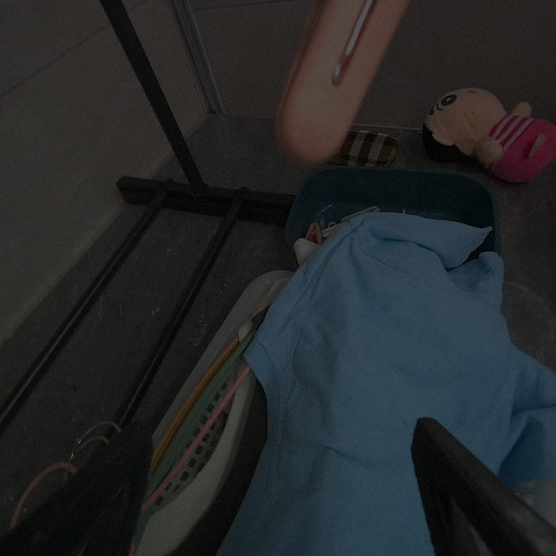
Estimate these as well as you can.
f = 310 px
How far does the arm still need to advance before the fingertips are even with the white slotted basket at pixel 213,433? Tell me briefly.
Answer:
Approx. 10.1 cm.
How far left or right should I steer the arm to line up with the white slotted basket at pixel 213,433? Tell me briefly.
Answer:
Estimate: 5.4 cm to the left.
